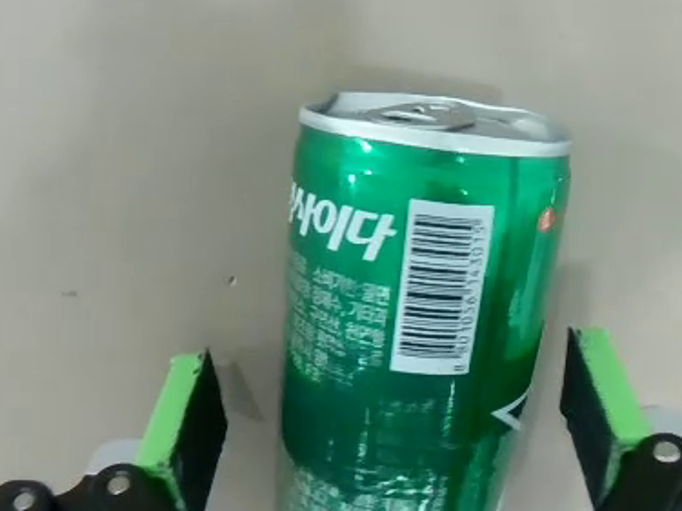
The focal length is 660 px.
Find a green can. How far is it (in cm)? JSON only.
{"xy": [428, 200], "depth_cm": 10.4}
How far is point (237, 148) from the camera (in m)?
0.141
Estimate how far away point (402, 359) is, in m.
0.109
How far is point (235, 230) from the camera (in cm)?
14.6
